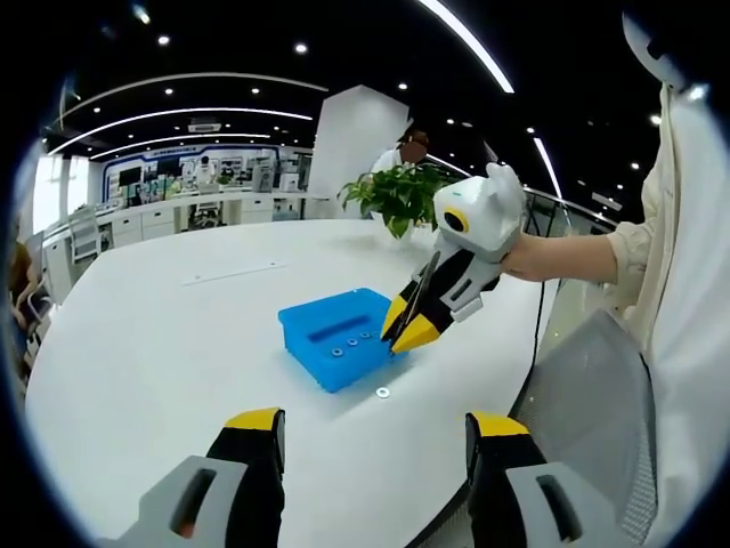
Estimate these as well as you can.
Tell me if pixel 246,468 is beyond 0.1 m from the camera. Return a boolean. Answer: False
Say whether pixel 315,171 sits closer to the lens than pixel 387,336 does. Return a boolean. Answer: False
How much distance separates the camera from pixel 534,317 (m)? Leave out the unit. Answer: 0.539
What distance is pixel 354,397 from the camera at (m)? Leave out the unit. Answer: 0.257
How far do you reckon pixel 315,171 is from pixel 387,336 (m)? Leave out the unit. Answer: 3.562
How far into the scene is pixel 277,344, counting from the camera (m)? Leave out the unit. Answer: 0.312
Range to pixel 180,315 (m)? Leave out the unit. Answer: 0.308
